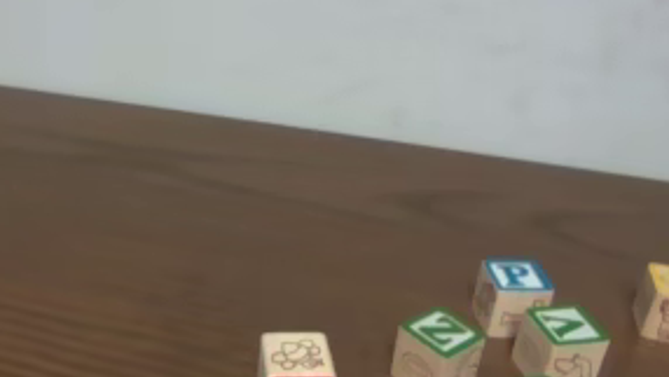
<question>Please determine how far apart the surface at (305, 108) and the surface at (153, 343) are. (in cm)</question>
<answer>Approximately 30.6 centimetres</answer>
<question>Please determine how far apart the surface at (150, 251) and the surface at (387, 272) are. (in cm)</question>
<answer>Approximately 14.1 centimetres</answer>
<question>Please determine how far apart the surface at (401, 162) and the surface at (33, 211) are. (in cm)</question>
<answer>Approximately 27.5 centimetres</answer>
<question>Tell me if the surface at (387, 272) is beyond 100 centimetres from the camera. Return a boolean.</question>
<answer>False</answer>
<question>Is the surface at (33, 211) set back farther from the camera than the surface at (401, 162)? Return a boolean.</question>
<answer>False</answer>
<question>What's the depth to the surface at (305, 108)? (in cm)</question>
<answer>Approximately 63.4 centimetres</answer>
